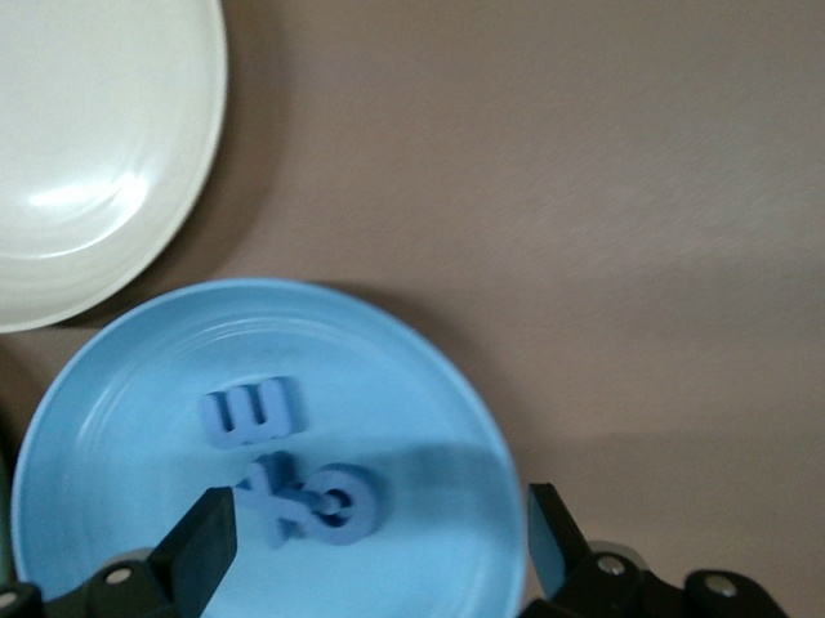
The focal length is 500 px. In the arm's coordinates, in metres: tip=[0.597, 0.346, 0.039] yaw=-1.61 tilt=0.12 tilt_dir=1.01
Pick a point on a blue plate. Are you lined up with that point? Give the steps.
Blue plate: pixel (119, 456)
Spot straight below the gripper: (395, 458)
Offset right in the picture ~ -0.113 m
Offset up in the picture ~ 0.000 m
Picture right, in the arm's axes = (cos(yaw), sin(yaw)) = (cos(-1.61), sin(-1.61)) = (-0.039, -0.999)
Picture up, in the arm's axes = (-sin(yaw), cos(yaw)) = (0.999, -0.039)
Move = offset right * picture right + offset up * picture up = -0.113 * (-0.039, -0.999) + 0.000 * (0.999, -0.039) = (0.004, 0.113) m
Goal = tip + move = (0.597, 0.346) + (0.004, 0.113) = (0.601, 0.459) m
Distance to move = sqrt(0.004**2 + 0.113**2) = 0.113 m
Lined up (within 0.02 m)? 0.113 >= 0.02, so no
